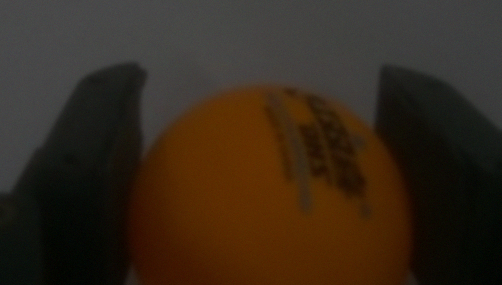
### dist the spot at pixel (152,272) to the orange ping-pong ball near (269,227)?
1.8 centimeters.

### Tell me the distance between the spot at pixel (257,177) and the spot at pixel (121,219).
2.4 centimeters.

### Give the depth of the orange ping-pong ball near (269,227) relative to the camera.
6.2 centimeters.

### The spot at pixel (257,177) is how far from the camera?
6.3 centimeters.

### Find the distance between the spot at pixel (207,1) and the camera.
12.7 centimeters.

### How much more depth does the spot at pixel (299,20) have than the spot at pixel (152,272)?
5.4 centimeters.

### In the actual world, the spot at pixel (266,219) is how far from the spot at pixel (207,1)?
7.6 centimeters.

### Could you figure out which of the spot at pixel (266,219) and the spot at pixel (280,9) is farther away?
The spot at pixel (280,9).

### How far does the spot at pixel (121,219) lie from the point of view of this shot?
7.9 centimeters.

